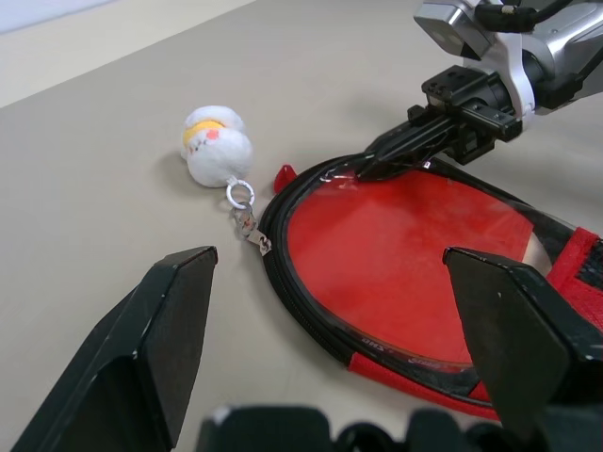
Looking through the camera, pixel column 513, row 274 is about three inches away.
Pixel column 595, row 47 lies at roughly nine inches from the camera.
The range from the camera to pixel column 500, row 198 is eleven inches.
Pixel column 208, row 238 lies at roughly ten inches from the camera.
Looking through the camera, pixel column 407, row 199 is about eleven inches away.
